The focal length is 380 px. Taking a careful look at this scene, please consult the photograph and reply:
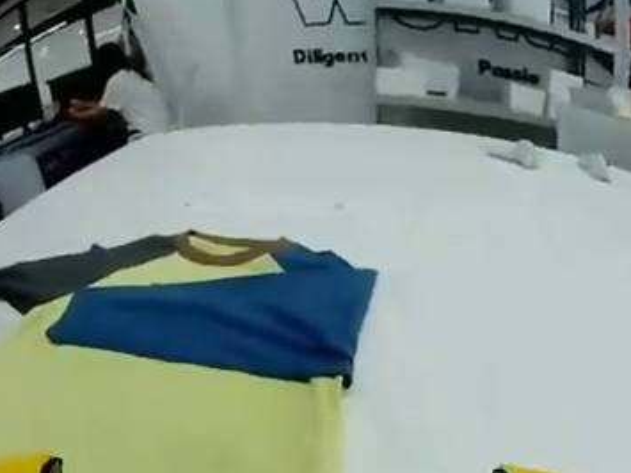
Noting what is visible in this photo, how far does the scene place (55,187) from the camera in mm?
752

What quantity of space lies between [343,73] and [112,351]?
255.3cm

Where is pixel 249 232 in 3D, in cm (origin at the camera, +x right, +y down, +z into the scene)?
(-8.2, -0.6, 46.5)

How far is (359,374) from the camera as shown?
26.1 cm

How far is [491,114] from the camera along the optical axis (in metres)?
1.87

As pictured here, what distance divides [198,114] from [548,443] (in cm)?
262.5

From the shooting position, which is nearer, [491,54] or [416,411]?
[416,411]

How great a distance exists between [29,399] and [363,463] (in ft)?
0.89

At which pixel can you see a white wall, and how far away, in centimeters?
[224, 13], 215.5 centimeters

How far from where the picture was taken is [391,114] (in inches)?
92.73

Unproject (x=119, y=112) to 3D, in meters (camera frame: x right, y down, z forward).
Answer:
(-1.125, -0.784, 1.945)

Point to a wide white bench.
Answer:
(605, 313)

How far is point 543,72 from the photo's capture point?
7.032 feet

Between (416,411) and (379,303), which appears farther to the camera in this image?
(379,303)

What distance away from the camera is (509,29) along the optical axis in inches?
81.47

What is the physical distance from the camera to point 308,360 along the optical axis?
0.869ft

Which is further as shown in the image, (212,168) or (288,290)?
(212,168)

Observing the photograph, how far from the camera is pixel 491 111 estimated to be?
1866mm

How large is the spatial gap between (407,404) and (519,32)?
9.097 feet
